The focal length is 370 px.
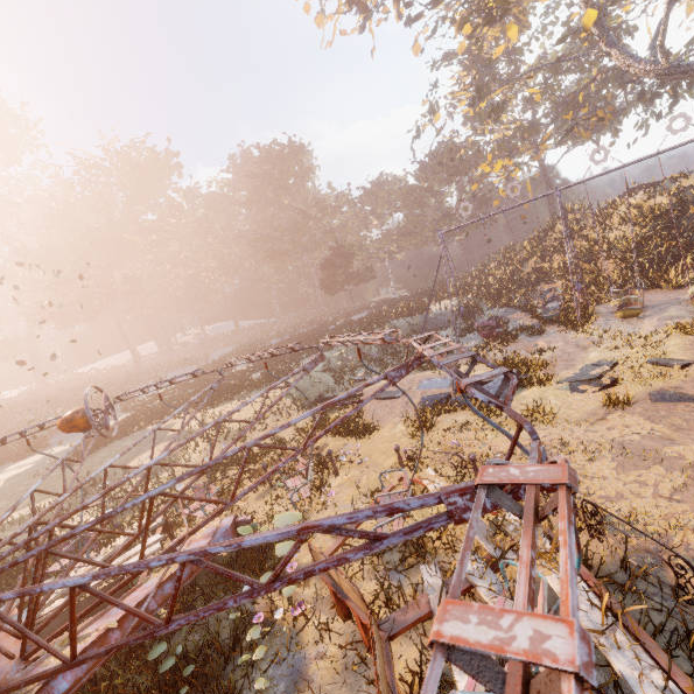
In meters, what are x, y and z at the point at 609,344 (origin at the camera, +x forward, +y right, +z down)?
(13.52, 9.65, -0.10)

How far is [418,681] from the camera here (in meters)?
4.30

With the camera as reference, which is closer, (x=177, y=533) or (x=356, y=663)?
(x=356, y=663)

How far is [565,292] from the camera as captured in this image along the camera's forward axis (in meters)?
23.6

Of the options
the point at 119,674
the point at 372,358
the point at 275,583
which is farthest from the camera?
the point at 372,358

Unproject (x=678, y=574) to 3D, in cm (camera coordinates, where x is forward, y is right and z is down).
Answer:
(427, 384, 263)

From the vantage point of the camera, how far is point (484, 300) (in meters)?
27.5

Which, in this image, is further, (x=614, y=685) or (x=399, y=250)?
(x=399, y=250)

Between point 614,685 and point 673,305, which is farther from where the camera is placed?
point 673,305

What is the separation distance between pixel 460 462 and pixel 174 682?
245 inches

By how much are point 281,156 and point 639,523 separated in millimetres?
59474

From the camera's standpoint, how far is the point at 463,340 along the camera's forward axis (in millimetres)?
21190

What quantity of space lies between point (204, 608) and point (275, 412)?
14.0m

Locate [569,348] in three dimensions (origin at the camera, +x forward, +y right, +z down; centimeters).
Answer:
(1449, 876, 3)

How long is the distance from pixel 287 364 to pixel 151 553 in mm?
16757

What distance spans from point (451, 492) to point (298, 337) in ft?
126

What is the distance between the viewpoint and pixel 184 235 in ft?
200

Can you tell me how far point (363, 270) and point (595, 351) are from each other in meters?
34.3

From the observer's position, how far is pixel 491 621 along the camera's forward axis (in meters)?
0.71

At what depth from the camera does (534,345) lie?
17.1 meters

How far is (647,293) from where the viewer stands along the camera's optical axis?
60.0ft

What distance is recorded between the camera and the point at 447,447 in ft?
31.4

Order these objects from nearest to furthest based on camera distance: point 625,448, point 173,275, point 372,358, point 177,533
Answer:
point 625,448, point 177,533, point 372,358, point 173,275
